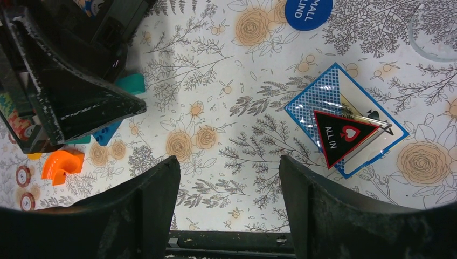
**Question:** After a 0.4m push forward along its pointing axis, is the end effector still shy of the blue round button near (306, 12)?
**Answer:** no

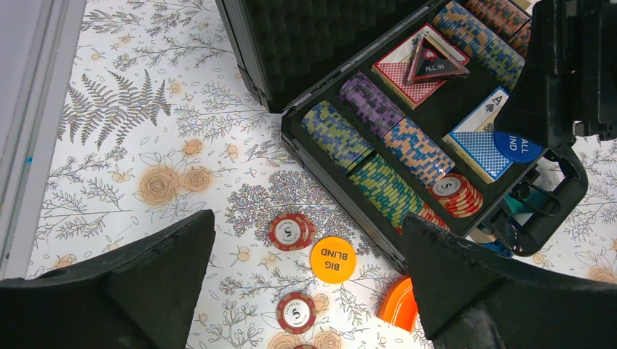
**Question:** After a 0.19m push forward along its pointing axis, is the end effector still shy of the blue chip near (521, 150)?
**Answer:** no

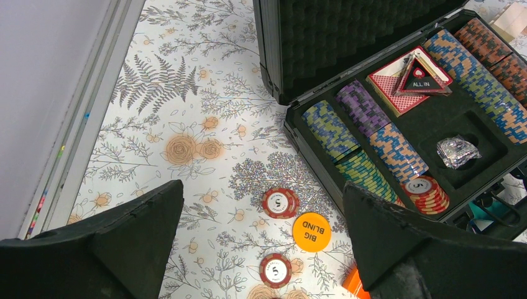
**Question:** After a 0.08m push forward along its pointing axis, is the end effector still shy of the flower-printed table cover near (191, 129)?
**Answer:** yes

